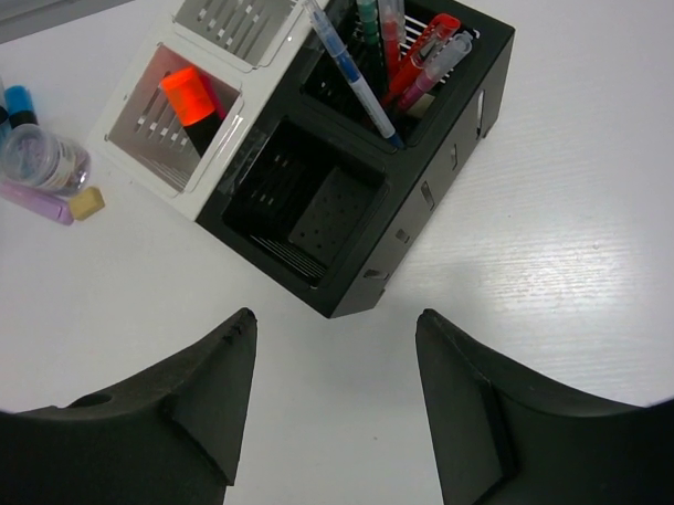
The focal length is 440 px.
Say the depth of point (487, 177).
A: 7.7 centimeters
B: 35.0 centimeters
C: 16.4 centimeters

B

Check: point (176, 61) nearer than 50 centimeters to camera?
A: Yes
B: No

A

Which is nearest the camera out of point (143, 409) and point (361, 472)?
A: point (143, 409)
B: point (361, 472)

A

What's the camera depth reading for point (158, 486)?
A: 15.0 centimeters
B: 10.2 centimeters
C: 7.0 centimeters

C

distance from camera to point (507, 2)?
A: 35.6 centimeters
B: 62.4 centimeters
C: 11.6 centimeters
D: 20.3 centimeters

A

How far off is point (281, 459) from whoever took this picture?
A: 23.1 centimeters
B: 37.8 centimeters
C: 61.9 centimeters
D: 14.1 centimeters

B

